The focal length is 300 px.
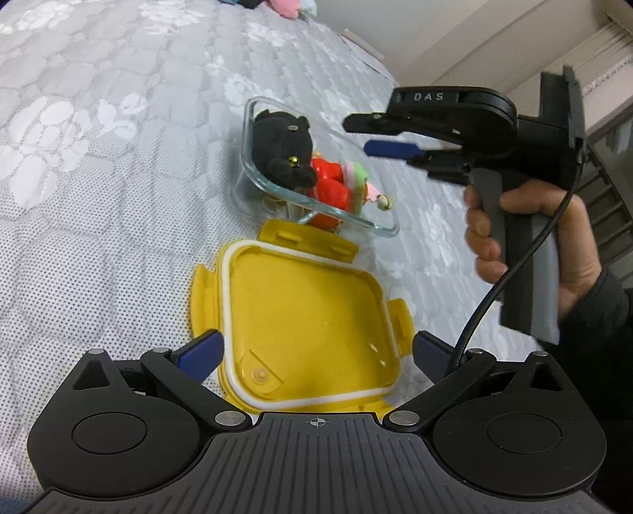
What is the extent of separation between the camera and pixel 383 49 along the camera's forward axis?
1.189 meters

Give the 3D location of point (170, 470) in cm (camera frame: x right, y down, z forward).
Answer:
(-2.8, 4.0, 4.0)

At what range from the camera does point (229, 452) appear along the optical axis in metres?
0.048

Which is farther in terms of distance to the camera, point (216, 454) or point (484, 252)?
point (484, 252)

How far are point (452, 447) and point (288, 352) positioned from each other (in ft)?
0.586

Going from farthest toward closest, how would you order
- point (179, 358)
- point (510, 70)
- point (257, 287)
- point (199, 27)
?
point (510, 70)
point (199, 27)
point (257, 287)
point (179, 358)

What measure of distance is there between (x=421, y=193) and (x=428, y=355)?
0.521 m

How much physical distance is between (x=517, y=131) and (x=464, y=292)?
0.419 m

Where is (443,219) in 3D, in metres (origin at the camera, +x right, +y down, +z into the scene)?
(0.270, -0.086, 0.588)

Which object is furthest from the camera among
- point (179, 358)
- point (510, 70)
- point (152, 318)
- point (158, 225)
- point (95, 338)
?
point (510, 70)

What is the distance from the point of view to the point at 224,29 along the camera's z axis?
0.416 m

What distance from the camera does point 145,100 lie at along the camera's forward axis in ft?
0.758

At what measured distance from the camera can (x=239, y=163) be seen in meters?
0.281

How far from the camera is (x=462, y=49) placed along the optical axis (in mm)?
1150

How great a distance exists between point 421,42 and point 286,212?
1494 millimetres

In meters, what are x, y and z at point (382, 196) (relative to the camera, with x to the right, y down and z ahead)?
(0.073, -0.072, 0.323)

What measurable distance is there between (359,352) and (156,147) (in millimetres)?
260

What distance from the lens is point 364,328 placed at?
0.280 metres

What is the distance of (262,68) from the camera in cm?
42.0

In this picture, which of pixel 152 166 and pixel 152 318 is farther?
pixel 152 166

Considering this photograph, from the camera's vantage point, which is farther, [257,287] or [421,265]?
[421,265]

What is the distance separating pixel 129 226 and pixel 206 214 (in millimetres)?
68

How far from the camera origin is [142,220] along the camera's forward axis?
0.187 metres
